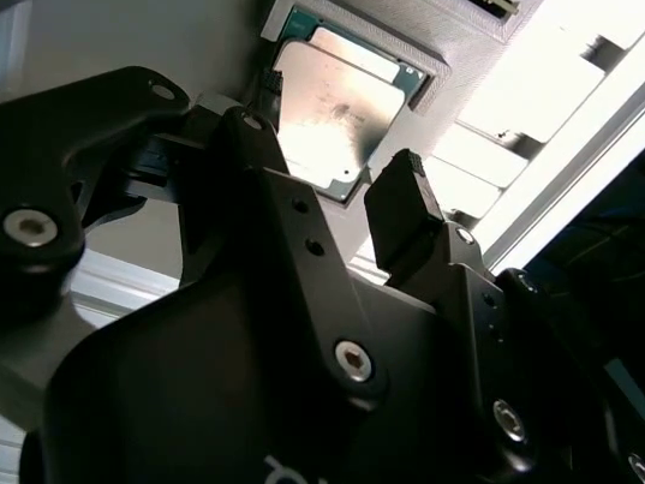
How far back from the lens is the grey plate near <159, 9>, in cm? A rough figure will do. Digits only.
14

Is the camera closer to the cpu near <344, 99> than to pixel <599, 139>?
yes

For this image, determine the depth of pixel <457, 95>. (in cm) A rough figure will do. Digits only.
16

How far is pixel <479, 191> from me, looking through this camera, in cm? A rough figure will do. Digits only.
20

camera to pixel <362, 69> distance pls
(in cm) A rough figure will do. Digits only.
14

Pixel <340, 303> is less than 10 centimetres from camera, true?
yes

